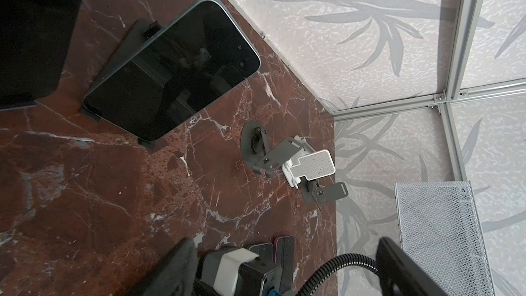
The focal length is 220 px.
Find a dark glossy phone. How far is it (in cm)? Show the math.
Pixel: (172, 69)
Edge pixels: (144, 43), (196, 112)
Span in the image = sqrt((196 - 144)**2 + (112 - 43)**2) = 86 px
Physical span ~ 7.1 cm
Distance from the camera = focal length * physical span / span in the image = 220 * 7.1 / 86 = 18.2 cm
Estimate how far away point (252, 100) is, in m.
0.429
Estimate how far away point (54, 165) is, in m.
0.185
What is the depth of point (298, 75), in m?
0.652
